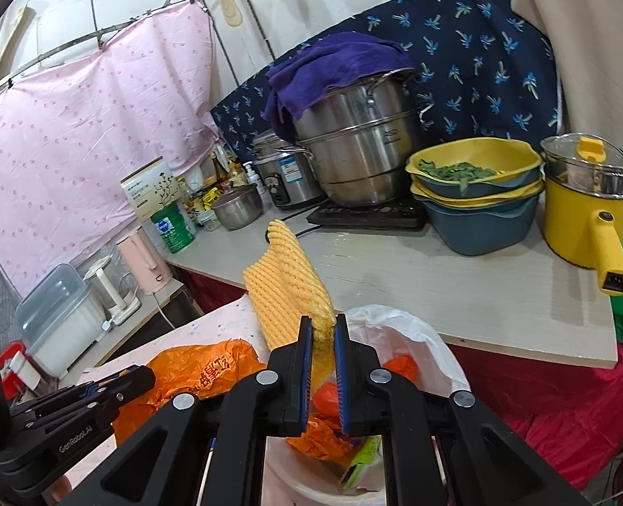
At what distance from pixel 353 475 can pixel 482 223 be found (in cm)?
35.3

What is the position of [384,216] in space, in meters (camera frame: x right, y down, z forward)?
(0.140, -0.071, 0.508)

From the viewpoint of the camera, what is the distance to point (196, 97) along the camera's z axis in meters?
1.09

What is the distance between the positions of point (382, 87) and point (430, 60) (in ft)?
1.14

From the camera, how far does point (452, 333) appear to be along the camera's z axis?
281mm

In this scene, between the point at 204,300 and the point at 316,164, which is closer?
the point at 316,164

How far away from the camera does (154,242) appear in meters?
1.04

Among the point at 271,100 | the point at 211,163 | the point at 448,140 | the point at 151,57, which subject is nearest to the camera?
the point at 271,100

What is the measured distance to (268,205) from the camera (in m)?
1.03

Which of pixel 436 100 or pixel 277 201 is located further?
pixel 277 201

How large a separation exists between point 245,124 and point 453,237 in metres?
1.09

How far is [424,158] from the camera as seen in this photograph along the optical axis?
0.46 metres

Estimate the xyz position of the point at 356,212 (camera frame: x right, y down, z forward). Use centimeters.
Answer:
(9.5, -8.6, 56.7)

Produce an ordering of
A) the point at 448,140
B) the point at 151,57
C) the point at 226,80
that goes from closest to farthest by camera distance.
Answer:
the point at 448,140, the point at 151,57, the point at 226,80

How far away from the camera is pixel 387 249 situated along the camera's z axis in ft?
1.59

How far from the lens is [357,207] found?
58.3cm

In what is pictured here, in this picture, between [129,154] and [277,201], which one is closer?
[277,201]

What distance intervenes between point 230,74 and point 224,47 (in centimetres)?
16.2

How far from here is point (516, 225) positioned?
1.039ft

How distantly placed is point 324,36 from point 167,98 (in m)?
0.79

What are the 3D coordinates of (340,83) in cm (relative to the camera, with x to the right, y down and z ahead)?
(4.6, -28.6, 38.9)

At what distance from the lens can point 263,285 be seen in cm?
20.2

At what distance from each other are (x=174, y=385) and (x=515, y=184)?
42.1cm
